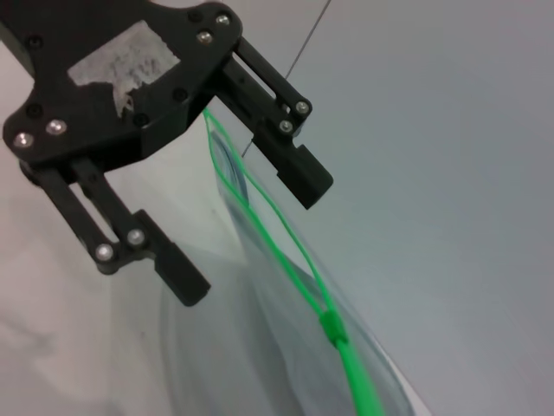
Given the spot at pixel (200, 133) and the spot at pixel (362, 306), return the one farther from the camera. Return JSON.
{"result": "spot at pixel (200, 133)"}
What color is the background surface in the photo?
Pale grey and white
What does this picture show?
A black two-fingered robot gripper hangs over a translucent, whitish sheet-like item with a bright green cord along it.
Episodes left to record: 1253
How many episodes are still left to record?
1253 episodes
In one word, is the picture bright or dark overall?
Bright
